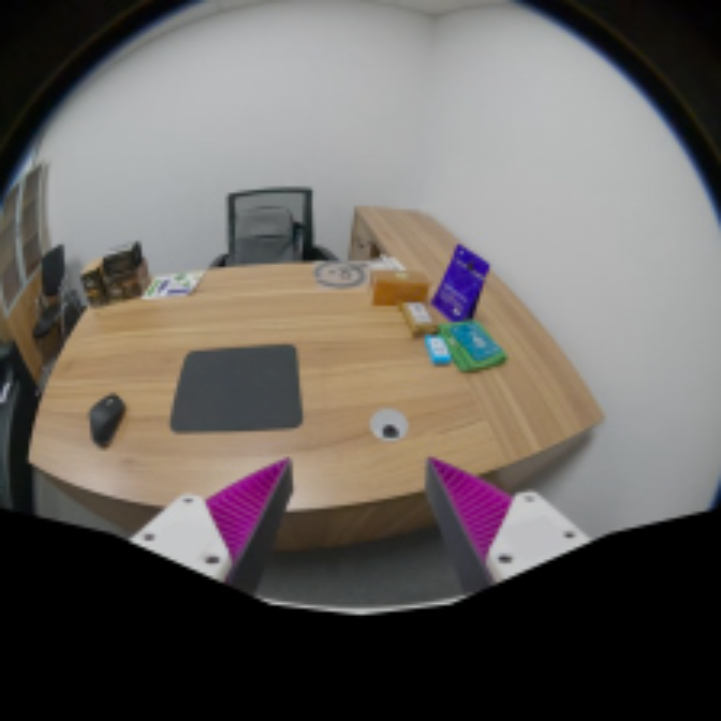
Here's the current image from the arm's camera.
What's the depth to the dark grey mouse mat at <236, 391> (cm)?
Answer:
approximately 50.1cm
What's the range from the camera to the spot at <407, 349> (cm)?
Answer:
approximately 65.5cm
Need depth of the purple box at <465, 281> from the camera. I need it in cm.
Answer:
approximately 70.1cm
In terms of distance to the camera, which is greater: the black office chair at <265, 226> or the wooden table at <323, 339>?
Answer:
the black office chair
